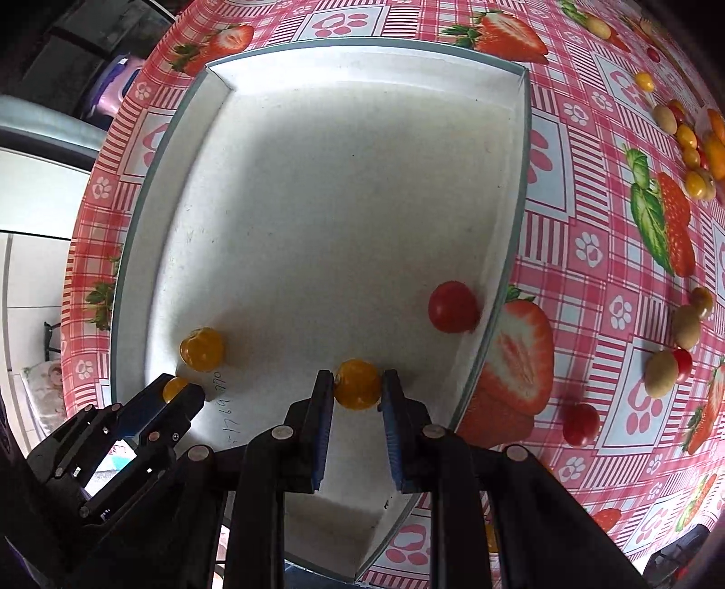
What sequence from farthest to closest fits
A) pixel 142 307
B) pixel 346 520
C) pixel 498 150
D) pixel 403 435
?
pixel 142 307
pixel 346 520
pixel 498 150
pixel 403 435

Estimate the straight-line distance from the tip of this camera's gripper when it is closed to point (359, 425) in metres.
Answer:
0.021

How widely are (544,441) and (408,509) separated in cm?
8.0

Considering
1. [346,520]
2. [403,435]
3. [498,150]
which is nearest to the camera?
[403,435]

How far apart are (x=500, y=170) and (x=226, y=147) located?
0.167 meters

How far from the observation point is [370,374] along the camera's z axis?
115 mm

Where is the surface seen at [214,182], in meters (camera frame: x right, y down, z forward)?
(-0.092, -0.082, 0.151)

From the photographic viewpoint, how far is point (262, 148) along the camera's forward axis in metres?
0.142

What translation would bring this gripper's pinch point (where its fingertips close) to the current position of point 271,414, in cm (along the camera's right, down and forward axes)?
(-4.7, 2.2, 1.1)

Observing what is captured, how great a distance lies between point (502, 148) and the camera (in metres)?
0.111

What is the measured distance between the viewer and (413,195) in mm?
123

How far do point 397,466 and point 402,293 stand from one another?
0.076m

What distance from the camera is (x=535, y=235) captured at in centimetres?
11.2

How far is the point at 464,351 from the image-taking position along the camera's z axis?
116 millimetres

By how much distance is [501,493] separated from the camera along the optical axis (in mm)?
55

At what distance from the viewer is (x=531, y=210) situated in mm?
112

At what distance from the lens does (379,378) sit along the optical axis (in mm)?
116

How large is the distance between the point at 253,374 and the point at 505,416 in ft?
0.438

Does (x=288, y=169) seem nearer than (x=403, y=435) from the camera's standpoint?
No

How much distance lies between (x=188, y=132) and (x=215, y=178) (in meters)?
0.044

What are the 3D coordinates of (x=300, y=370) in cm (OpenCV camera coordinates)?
(-2.8, 3.1, 13.6)

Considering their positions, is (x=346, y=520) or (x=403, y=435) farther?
(x=346, y=520)

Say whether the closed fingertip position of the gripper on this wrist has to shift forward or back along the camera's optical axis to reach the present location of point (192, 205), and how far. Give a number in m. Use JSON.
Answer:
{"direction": "forward", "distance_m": 0.026}

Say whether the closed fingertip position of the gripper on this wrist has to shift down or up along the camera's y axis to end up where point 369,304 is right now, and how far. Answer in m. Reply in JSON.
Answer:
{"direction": "up", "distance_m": 0.038}

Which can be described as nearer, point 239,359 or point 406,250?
point 406,250

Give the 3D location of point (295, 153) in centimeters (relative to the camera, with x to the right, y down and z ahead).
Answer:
(-3.4, -8.7, 13.7)

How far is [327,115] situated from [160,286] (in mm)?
158
